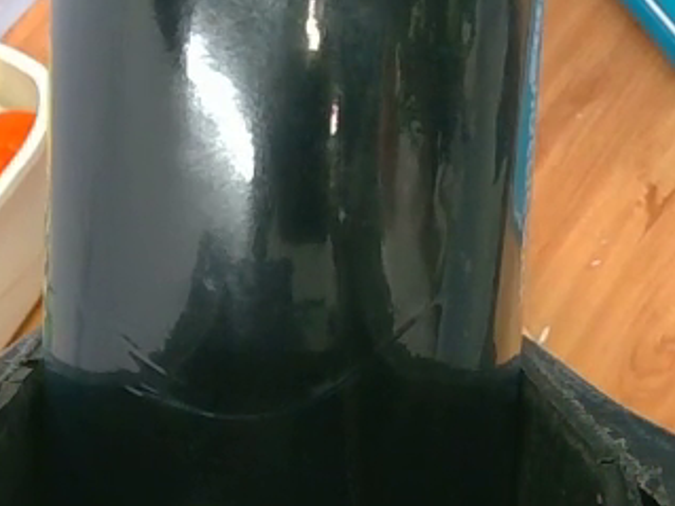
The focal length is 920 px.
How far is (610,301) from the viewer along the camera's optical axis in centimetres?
37.2

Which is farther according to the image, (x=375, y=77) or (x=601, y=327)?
(x=601, y=327)

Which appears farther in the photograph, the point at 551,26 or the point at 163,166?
the point at 551,26

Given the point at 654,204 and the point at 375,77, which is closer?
the point at 375,77

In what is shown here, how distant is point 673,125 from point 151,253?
1.162 feet

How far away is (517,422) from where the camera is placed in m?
0.125

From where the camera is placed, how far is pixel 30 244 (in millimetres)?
464

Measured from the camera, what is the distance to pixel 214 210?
99 millimetres

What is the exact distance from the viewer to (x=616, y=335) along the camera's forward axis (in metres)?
0.363

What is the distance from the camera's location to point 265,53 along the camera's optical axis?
96mm

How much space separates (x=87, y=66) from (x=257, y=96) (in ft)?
0.072

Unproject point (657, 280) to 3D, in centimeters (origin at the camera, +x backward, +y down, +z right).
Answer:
(-37.0, 1.1, 12.6)

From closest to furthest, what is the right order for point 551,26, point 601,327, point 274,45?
point 274,45 < point 601,327 < point 551,26

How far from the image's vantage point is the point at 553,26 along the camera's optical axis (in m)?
0.468

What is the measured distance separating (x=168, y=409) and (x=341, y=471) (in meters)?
0.021

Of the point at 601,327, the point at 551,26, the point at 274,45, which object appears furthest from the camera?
the point at 551,26

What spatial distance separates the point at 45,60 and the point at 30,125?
18.1 cm

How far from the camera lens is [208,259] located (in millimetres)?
99

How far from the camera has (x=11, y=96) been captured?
507 mm

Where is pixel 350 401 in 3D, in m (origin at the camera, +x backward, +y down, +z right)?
(-0.102, 0.016, 0.001)

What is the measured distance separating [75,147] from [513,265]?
0.181ft

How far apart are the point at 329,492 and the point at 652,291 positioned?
0.964ft

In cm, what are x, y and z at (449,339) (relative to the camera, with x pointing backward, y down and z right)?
(-10.7, 1.0, 1.3)
